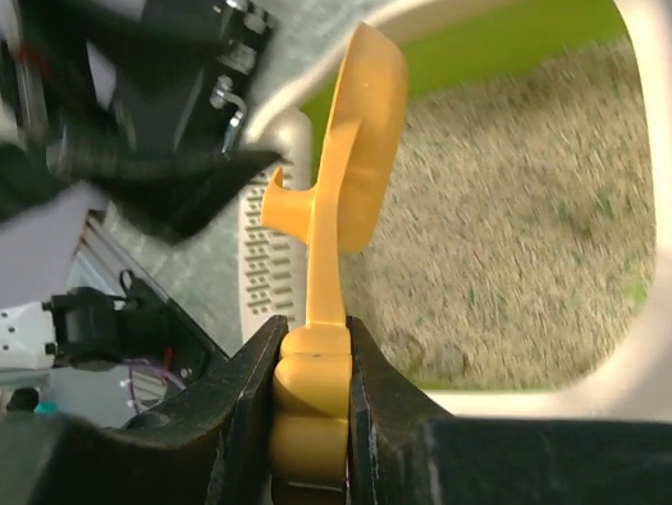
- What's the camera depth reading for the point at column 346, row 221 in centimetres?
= 19.0
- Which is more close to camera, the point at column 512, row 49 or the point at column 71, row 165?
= point at column 71, row 165
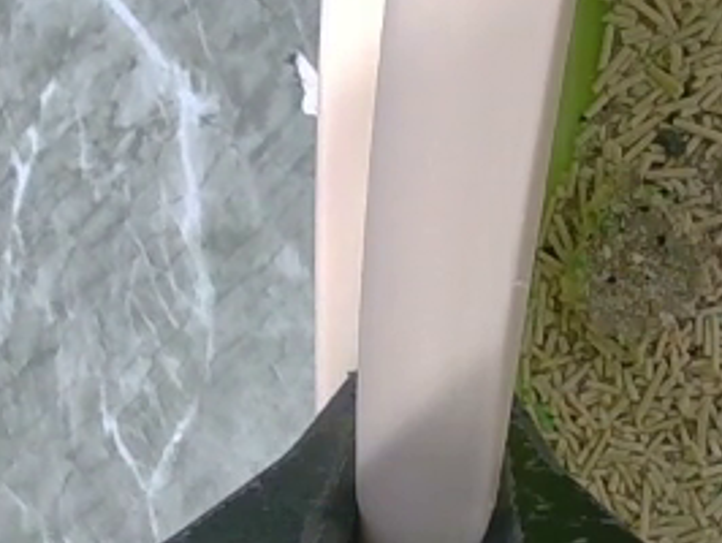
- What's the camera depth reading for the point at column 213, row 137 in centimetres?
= 31.5
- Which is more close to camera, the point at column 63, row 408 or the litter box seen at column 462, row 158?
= litter box seen at column 462, row 158
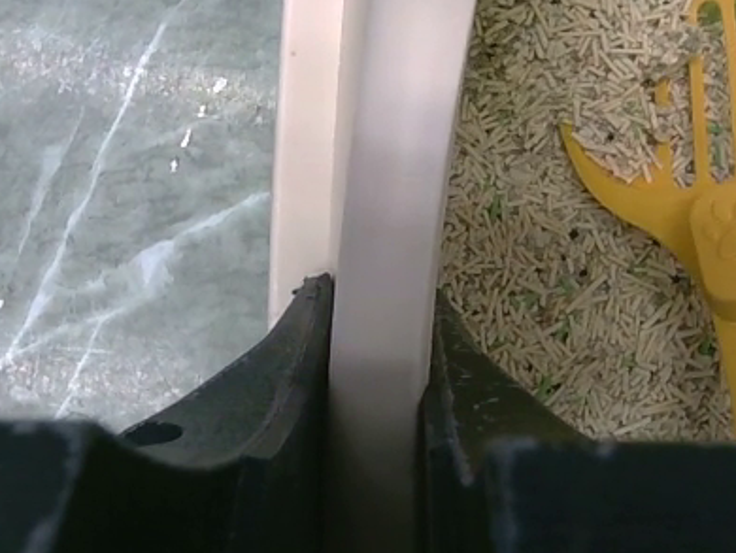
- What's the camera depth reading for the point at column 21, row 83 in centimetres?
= 22.6
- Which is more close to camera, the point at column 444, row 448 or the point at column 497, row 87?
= point at column 444, row 448
